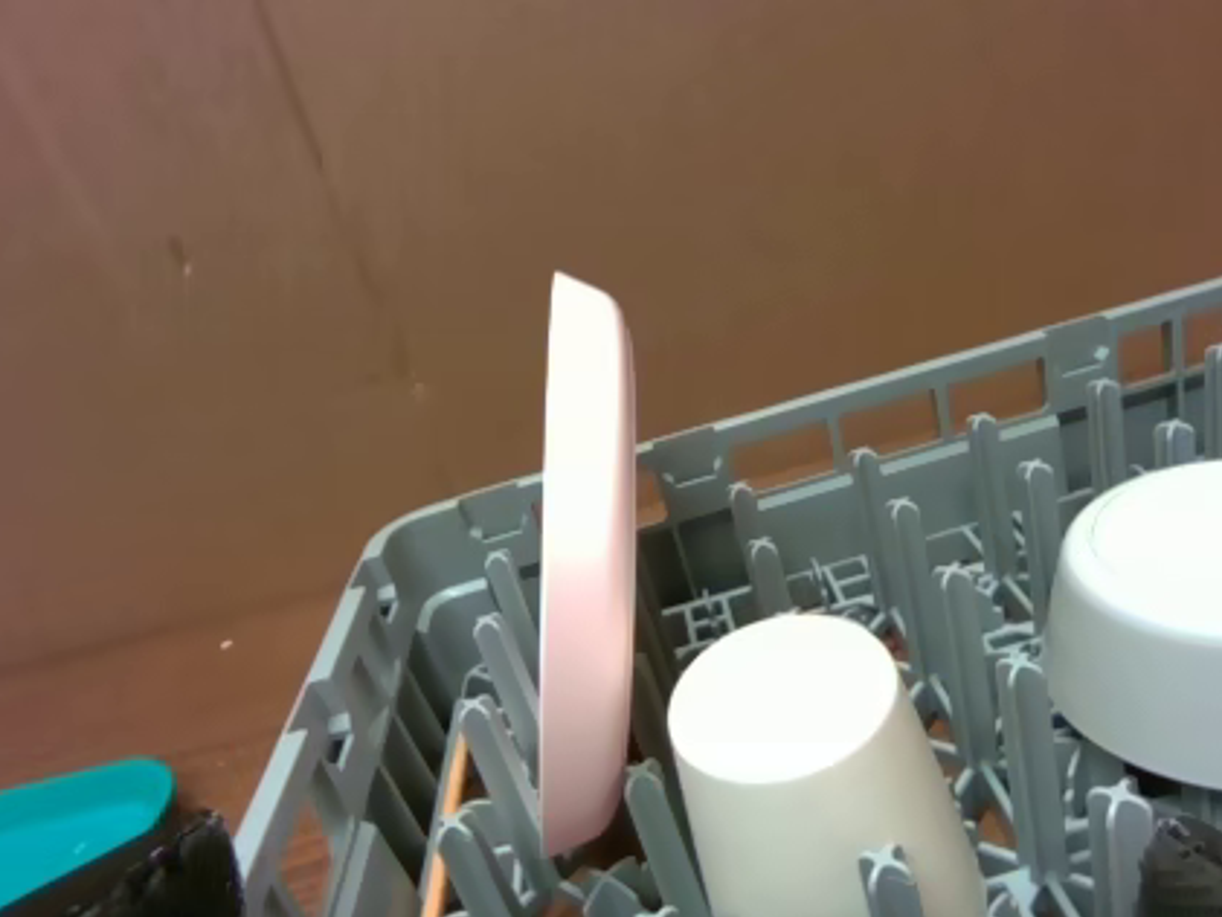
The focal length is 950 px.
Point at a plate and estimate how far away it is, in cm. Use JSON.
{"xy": [587, 509], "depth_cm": 22.8}
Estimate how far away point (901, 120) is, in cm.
53.8
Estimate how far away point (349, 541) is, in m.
0.638
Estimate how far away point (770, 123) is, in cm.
53.5
